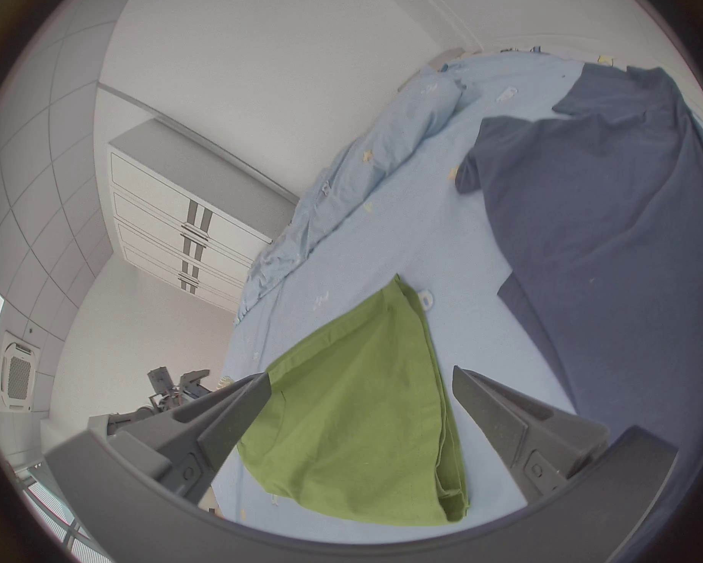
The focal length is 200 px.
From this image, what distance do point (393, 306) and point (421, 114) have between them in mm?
414

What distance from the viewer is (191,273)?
1.70 meters

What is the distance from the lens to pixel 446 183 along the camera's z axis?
256 mm

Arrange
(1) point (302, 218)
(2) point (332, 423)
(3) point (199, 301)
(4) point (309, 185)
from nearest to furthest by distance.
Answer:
(2) point (332, 423) → (1) point (302, 218) → (4) point (309, 185) → (3) point (199, 301)

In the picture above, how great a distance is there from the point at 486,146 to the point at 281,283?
709 mm

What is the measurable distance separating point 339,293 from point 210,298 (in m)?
2.40

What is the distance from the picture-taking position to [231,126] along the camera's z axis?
3.560 feet

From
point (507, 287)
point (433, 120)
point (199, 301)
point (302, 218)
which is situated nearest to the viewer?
point (507, 287)

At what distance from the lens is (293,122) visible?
3.635 feet

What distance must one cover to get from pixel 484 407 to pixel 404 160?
0.46 m

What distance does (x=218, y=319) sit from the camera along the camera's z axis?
229.0cm

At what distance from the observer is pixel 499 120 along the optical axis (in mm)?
198

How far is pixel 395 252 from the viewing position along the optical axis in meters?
0.29

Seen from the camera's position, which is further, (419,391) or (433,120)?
(433,120)

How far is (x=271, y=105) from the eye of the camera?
999 mm

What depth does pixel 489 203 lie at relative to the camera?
176 millimetres

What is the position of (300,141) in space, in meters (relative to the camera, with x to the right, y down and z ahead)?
(-0.374, -1.008, 1.222)

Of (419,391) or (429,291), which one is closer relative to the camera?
(419,391)

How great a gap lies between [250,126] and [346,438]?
174.9 centimetres

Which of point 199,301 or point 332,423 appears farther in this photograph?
point 199,301

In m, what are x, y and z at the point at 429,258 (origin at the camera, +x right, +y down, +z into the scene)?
(0.096, -0.028, 0.232)

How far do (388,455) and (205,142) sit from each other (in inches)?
78.53

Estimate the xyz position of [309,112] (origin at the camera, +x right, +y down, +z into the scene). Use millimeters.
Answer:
(-292, -1129, 1054)
